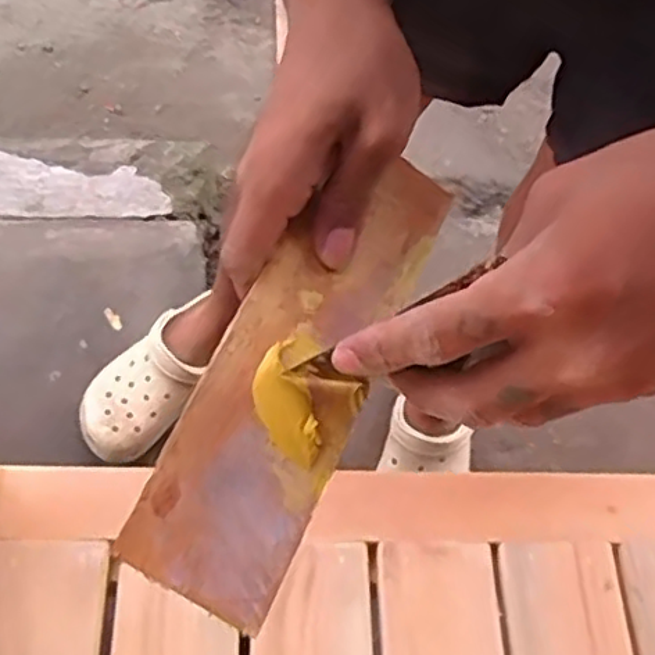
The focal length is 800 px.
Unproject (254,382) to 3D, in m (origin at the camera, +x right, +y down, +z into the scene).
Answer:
(-0.027, 0.020, 0.298)

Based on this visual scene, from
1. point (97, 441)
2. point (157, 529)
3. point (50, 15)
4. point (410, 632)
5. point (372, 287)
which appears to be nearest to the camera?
point (157, 529)

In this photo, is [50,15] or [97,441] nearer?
[97,441]

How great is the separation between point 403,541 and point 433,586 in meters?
0.033

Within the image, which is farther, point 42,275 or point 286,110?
point 42,275

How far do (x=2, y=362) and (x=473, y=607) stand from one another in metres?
0.691

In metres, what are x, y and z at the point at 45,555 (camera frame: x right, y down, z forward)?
(-0.179, 0.143, 0.513)

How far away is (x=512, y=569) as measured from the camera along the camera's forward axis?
544 mm

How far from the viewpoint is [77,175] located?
114.4 centimetres

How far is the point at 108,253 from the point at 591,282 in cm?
94.8

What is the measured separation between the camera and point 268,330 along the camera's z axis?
305 mm

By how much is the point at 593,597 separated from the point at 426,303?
37.4 cm

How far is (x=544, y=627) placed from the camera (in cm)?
53.0

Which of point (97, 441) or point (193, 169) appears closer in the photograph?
point (97, 441)

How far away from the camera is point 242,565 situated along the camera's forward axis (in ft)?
0.928

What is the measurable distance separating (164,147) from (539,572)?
88.9cm

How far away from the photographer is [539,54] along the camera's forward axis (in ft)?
1.806

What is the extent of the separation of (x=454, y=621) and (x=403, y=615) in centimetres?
3.3

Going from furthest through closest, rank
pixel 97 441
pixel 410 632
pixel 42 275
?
pixel 42 275, pixel 97 441, pixel 410 632

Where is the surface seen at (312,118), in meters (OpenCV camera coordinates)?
(-0.006, -0.079, 0.293)

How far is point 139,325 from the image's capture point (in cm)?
105.3

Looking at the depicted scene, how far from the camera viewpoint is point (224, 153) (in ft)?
4.490

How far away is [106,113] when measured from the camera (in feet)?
4.601
